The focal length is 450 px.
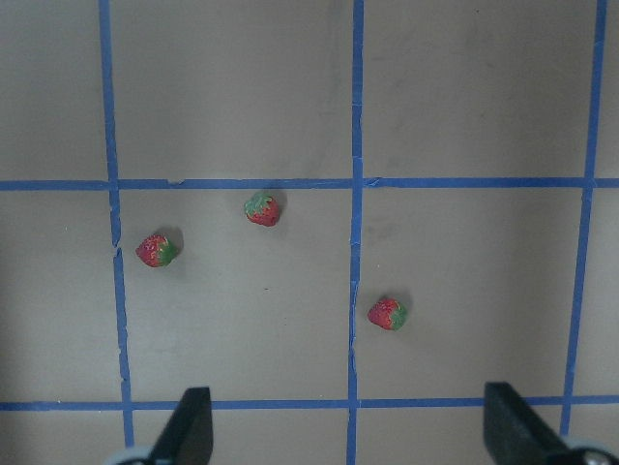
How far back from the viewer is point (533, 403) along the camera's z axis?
1.599 feet

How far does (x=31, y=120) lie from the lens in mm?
433

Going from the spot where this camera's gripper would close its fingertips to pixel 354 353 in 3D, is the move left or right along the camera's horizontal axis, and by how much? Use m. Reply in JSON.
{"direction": "right", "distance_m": 0.034}

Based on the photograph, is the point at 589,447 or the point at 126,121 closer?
the point at 126,121

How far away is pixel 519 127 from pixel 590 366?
26.9 cm

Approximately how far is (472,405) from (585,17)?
407mm

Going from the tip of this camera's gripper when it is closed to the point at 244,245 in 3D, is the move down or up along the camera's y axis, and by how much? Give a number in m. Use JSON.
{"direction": "up", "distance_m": 0.046}

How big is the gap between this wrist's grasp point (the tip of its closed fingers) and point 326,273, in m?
0.302

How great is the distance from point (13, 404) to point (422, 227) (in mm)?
470

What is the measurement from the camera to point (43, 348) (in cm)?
46.6

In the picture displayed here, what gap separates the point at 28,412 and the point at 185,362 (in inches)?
7.02

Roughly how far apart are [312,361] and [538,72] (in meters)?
0.368

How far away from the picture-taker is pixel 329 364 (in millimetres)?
477

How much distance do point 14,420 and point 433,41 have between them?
58.4cm

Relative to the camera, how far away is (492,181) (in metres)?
0.450

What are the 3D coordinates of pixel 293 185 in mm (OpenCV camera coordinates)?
(-17, -49, 448)

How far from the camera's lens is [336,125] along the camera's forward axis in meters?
0.439

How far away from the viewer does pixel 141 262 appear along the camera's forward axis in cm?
45.6

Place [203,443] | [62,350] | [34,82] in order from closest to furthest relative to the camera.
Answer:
1. [203,443]
2. [34,82]
3. [62,350]

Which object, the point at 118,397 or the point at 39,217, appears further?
the point at 118,397

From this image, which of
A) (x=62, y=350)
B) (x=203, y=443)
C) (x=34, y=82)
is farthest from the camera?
(x=62, y=350)

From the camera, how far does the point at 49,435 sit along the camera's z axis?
0.481 m

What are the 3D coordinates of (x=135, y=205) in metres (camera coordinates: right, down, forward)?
(-0.174, -0.028, 0.447)

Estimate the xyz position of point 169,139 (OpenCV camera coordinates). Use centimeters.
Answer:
(-13.8, -9.2, 43.9)

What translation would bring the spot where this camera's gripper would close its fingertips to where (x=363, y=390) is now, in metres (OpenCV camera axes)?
(0.044, 0.110, 0.321)

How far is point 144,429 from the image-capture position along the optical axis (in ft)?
1.580
